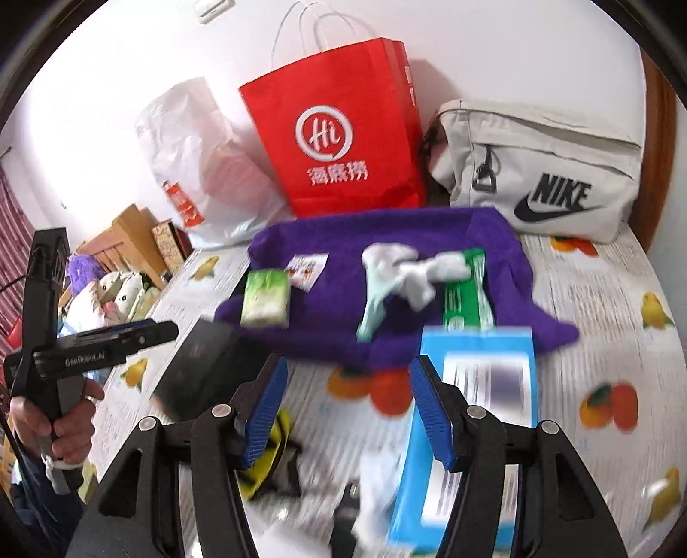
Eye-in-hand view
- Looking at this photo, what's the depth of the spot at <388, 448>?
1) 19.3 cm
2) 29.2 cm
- 1
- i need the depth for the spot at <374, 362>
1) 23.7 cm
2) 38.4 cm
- 1
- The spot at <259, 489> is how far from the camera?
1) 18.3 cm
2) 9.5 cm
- 1
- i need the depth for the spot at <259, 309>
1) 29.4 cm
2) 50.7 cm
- 1
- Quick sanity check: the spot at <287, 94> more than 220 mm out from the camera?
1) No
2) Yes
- 2
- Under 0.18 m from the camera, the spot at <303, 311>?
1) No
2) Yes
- 1
